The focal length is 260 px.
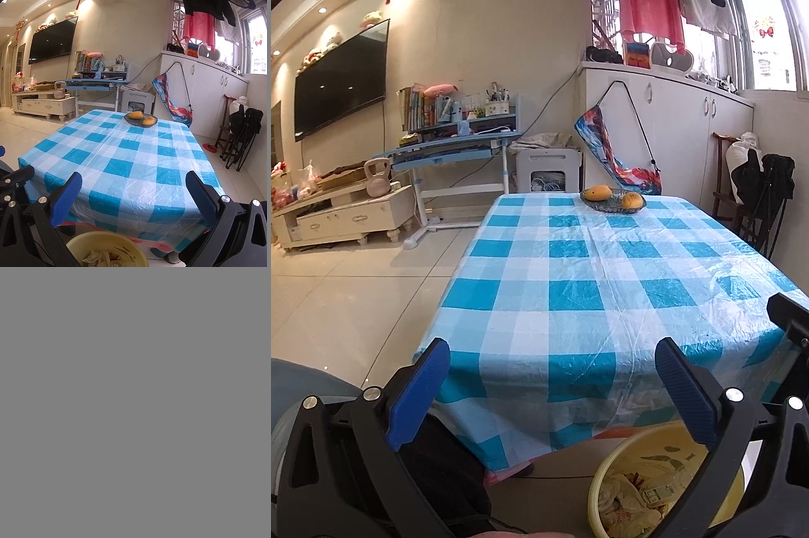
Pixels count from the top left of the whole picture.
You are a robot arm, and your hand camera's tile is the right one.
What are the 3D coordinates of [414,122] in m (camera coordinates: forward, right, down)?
(1.238, -0.782, -0.888)

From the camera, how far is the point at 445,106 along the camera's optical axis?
1.267 meters

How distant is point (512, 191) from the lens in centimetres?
148.8

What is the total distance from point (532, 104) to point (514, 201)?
3.855 feet

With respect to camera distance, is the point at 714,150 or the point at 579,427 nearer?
the point at 579,427

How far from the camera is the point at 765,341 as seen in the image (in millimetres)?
184

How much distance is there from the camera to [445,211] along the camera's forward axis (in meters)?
1.723

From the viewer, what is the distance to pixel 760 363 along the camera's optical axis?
0.200 m

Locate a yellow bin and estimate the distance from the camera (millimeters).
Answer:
[639, 459], 329 millimeters

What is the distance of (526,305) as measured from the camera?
253 mm

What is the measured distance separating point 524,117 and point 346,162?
1.486 m

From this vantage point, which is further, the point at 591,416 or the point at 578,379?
the point at 591,416

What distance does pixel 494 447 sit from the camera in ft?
0.722

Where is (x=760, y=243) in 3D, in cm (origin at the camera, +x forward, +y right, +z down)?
(103.9, 124.5, -14.6)

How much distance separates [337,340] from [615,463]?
1.037 meters

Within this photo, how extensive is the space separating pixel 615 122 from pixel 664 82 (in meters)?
0.428

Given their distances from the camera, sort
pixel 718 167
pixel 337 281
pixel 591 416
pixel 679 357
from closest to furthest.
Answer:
1. pixel 679 357
2. pixel 591 416
3. pixel 337 281
4. pixel 718 167

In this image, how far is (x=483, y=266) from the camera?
1.056 ft
